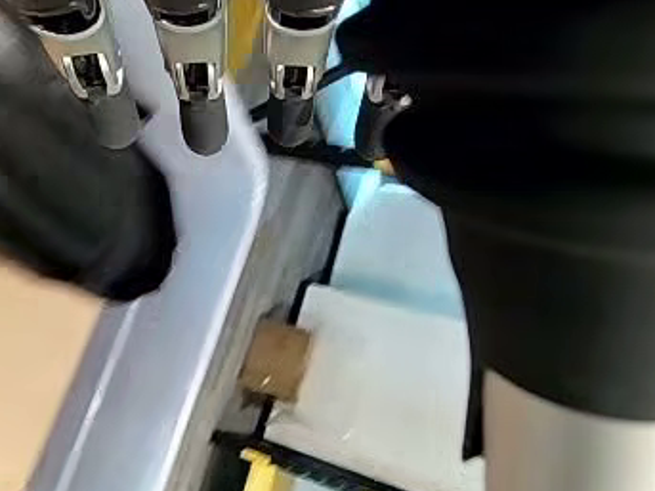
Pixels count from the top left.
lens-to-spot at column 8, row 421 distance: 35.9 cm
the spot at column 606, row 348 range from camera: 6.6 cm
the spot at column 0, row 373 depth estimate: 34.2 cm
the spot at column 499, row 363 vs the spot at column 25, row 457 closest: the spot at column 499, row 363
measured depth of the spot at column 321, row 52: 14.8 cm
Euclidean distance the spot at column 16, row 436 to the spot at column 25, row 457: 2.3 cm
